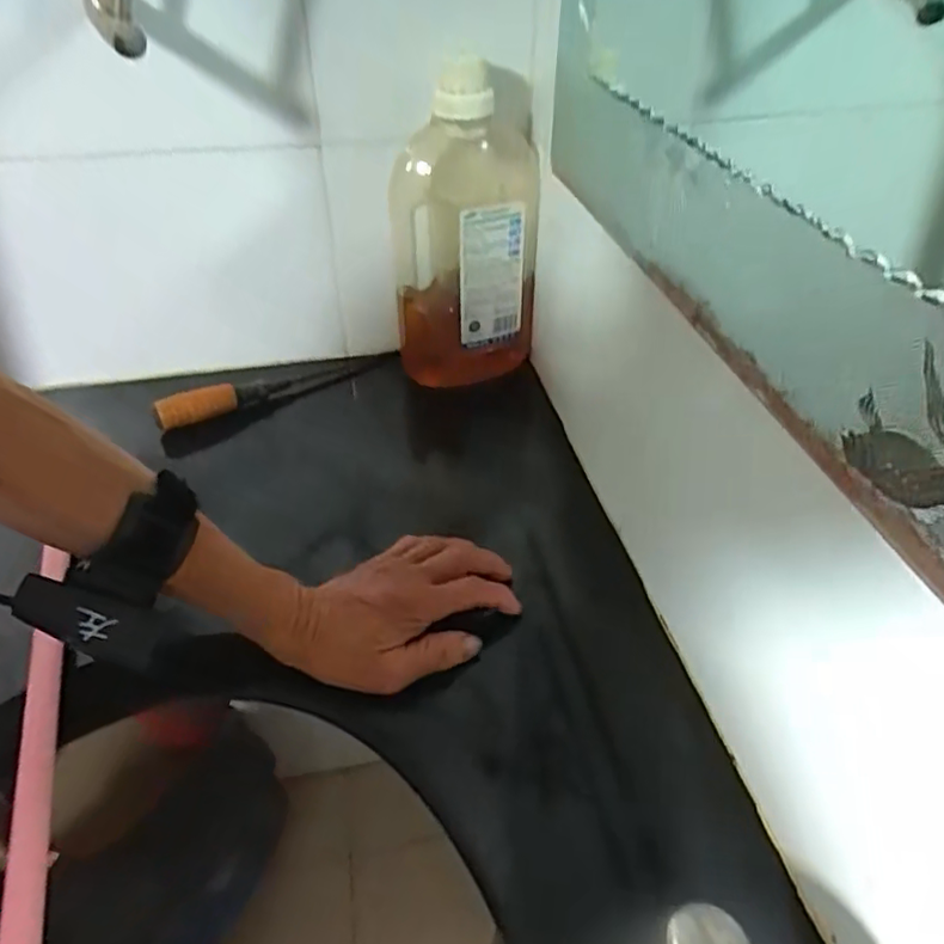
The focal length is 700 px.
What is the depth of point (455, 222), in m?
0.53
